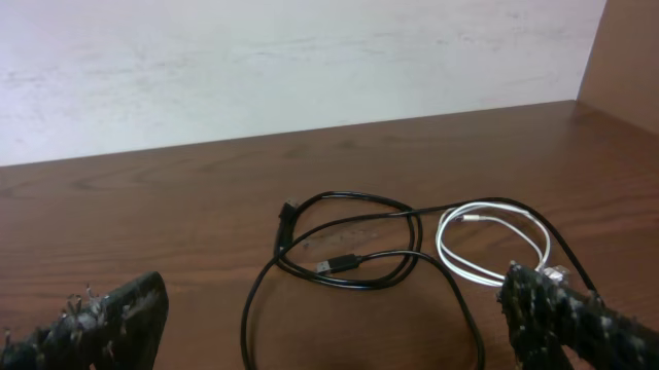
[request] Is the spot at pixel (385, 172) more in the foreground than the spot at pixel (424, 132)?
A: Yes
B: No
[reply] A: Yes
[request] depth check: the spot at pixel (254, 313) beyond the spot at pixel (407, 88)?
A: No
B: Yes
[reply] A: No
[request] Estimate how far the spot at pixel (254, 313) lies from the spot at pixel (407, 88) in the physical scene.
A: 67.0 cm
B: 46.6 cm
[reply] B: 46.6 cm
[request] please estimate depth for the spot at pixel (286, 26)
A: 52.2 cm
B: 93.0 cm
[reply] A: 52.2 cm
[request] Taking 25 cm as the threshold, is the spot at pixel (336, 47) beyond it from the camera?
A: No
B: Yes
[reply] B: Yes
